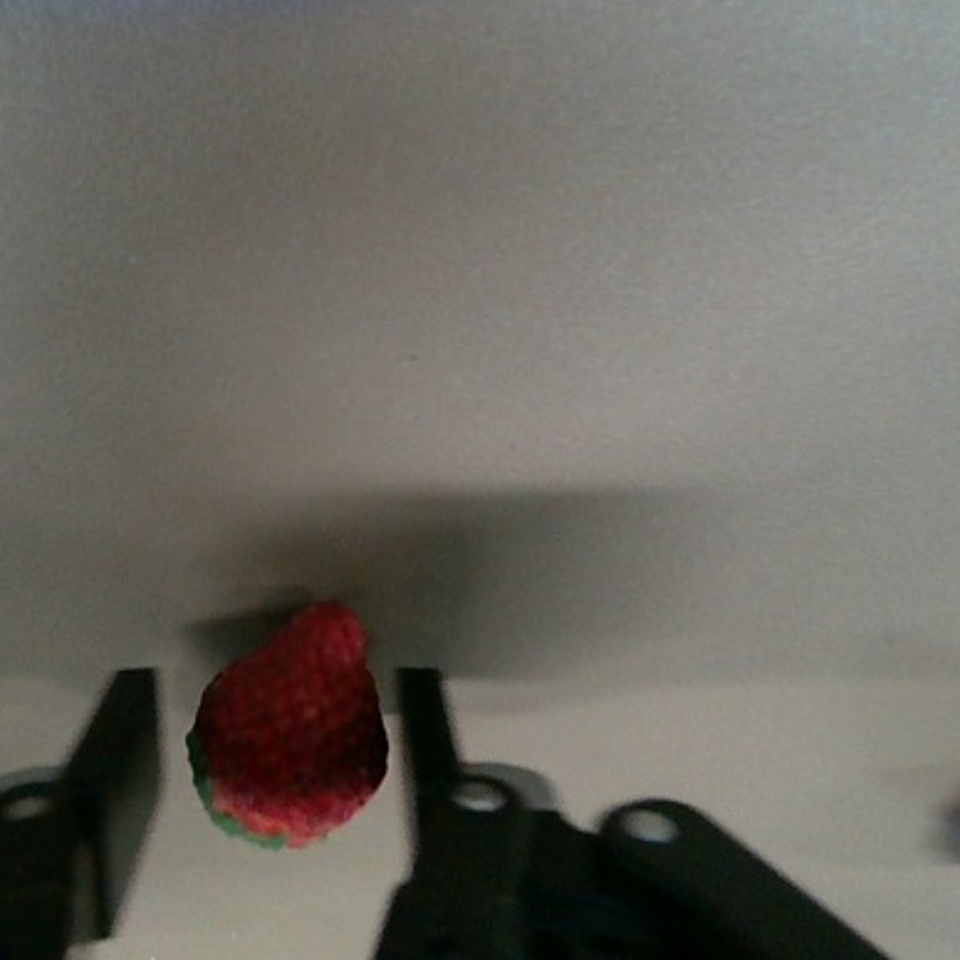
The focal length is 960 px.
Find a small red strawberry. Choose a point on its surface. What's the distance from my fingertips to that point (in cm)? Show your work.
Where the fingertips would meet: at (277, 718), depth ~ 16.4 cm
Small red strawberry: at (288, 728), depth ~ 14.3 cm
Forward = object depth - fingertip depth = 14.3 - 16.4 = -2.1 cm
Right of the fingertips ~ 0.3 cm
Down from the fingertips ~ -0.6 cm
Total distance = sqrt(forward**2 + right**2 + down**2) = sqrt((-2.1)**2 + 0.3**2 + (-0.6)**2) = 2.2 cm
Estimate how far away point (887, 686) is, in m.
0.160
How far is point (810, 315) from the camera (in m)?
0.123
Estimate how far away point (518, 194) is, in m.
0.116
